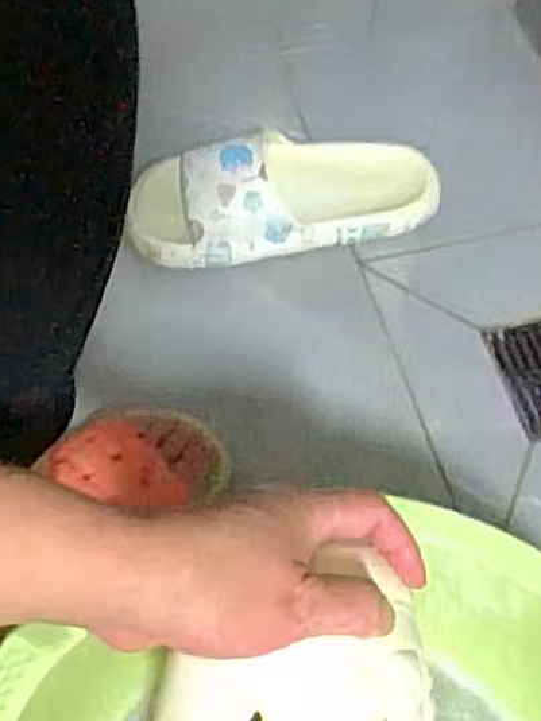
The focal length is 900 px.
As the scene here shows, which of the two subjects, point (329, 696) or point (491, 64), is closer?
point (329, 696)

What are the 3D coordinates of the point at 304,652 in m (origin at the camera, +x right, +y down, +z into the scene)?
(0.012, 0.113, 0.366)

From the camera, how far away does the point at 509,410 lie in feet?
2.364

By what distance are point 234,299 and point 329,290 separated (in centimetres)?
8.1

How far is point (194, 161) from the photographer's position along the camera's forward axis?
0.731 meters

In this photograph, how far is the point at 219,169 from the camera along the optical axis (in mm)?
712

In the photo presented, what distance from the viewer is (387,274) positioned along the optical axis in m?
0.758

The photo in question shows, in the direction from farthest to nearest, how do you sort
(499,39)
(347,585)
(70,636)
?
1. (499,39)
2. (70,636)
3. (347,585)

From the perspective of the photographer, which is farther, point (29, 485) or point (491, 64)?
point (491, 64)

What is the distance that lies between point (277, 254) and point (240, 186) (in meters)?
0.069

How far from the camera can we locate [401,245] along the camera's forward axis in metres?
0.768

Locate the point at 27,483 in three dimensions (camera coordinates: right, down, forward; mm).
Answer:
(-82, 41, 304)

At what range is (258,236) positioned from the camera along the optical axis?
2.351ft

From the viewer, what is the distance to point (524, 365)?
0.740 meters

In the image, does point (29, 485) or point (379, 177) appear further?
point (379, 177)

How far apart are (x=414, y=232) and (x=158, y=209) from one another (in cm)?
22.1

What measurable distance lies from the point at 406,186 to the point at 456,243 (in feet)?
0.226

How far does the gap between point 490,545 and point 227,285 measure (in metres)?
0.333

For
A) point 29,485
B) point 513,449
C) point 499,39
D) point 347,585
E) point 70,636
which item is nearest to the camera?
point 29,485

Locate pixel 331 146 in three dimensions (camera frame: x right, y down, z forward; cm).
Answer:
(5.3, -18.6, 76.9)

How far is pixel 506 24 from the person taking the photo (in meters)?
0.818

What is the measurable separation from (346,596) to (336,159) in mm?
488

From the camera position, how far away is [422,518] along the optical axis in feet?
1.599
